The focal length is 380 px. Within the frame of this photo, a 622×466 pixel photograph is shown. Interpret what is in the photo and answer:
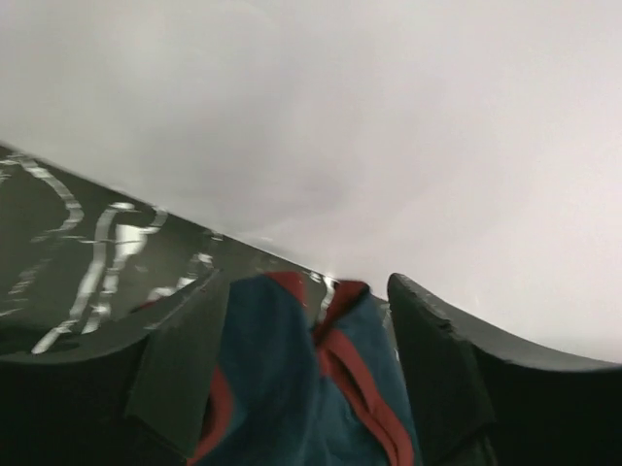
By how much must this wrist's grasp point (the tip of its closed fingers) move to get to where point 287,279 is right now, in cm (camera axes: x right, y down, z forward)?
(-1.6, 1.1, 11.7)

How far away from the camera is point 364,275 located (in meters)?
0.294

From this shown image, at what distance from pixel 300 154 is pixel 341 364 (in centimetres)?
15.2

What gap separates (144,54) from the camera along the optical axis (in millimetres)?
146

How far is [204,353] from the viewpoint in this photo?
12.1 centimetres

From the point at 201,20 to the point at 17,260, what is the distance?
13.9 cm

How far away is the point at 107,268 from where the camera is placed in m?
0.199

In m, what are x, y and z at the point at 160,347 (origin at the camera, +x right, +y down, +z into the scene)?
(-0.035, 0.026, 0.087)

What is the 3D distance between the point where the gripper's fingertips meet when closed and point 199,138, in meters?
0.090

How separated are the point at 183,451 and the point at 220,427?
103 mm

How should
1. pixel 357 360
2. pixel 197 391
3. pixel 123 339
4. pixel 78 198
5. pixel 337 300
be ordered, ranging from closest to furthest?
pixel 123 339 → pixel 197 391 → pixel 78 198 → pixel 357 360 → pixel 337 300

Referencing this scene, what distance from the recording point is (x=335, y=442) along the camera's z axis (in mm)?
245

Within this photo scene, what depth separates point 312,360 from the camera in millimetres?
240

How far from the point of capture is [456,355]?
0.083m

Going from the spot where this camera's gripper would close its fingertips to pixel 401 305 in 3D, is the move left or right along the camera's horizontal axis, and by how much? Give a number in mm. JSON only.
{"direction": "right", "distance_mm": 34}

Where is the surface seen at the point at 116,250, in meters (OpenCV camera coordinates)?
(-0.106, 0.008, 0.204)

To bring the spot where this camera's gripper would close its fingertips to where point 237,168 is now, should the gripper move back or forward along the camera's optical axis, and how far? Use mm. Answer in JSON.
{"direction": "forward", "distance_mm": 47}

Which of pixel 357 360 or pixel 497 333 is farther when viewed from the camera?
pixel 357 360

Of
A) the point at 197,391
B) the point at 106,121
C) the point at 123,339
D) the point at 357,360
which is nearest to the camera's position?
the point at 123,339

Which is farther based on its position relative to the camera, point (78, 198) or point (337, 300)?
point (337, 300)

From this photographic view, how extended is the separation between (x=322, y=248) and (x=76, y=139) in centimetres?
15.5

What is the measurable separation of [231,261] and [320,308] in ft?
0.252

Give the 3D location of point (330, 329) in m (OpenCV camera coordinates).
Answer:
(0.013, 0.067, 0.274)

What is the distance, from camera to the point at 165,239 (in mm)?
223

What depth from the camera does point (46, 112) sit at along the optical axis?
0.553 ft

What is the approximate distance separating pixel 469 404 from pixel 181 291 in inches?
3.36

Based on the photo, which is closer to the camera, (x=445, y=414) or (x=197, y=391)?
(x=445, y=414)
